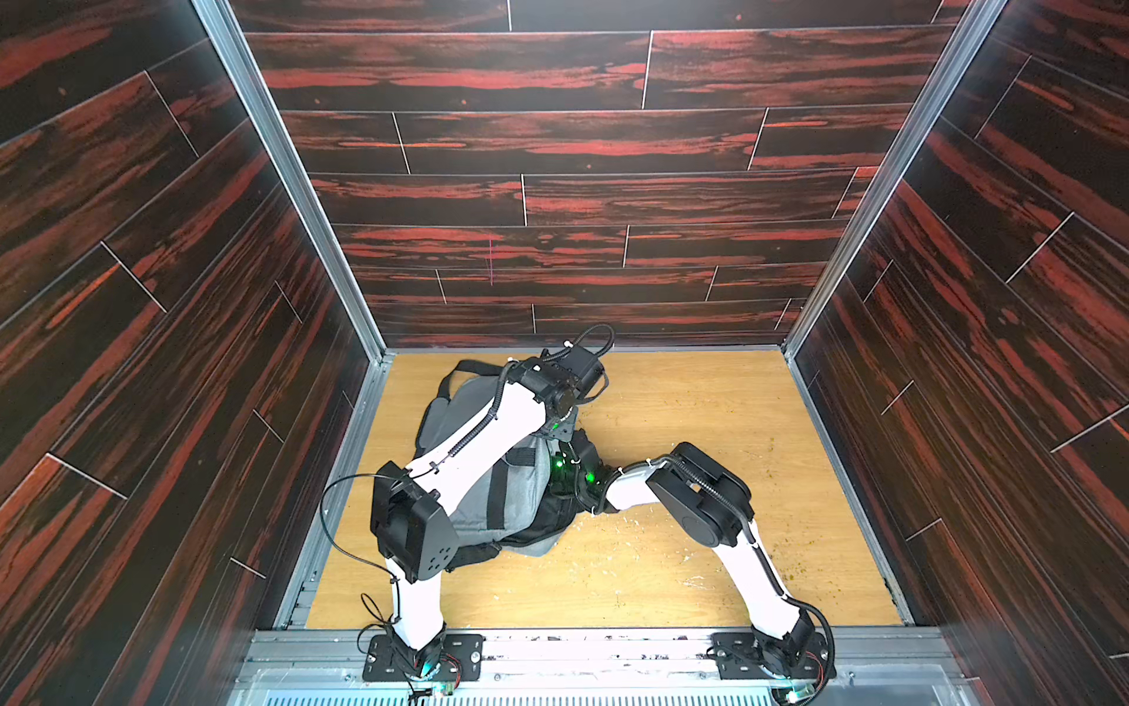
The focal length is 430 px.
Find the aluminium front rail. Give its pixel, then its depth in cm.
(601, 668), 73.9 cm
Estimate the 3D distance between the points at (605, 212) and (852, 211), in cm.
54.1
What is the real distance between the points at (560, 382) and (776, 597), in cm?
44.5
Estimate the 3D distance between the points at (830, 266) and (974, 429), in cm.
48.6
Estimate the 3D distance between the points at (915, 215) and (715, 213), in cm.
36.2
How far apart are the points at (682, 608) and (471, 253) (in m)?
0.87
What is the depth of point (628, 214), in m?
0.93
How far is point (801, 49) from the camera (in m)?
0.71
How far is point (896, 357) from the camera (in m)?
0.86
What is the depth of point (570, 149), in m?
0.83
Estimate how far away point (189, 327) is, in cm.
64.2
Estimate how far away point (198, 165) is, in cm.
65.7
